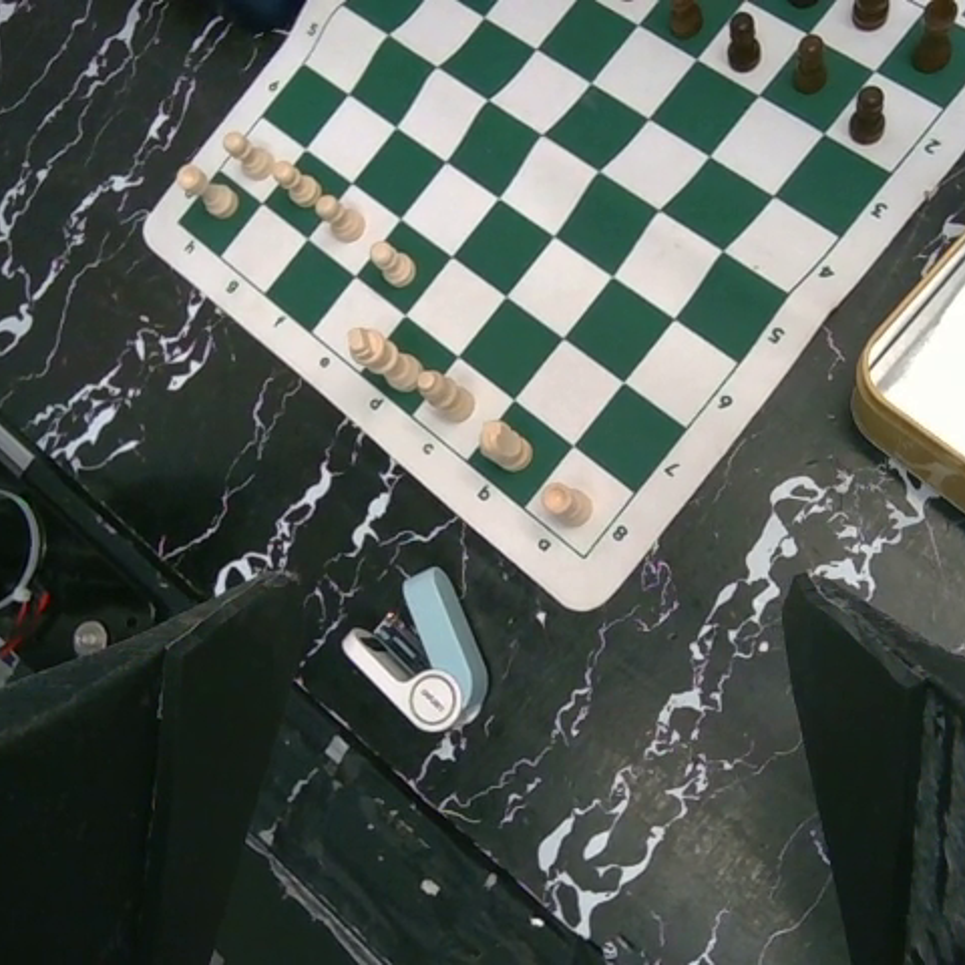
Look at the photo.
From the wrist camera, does the board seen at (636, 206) show up left or right of the gripper? right
From the camera, how far is the board? 411 mm
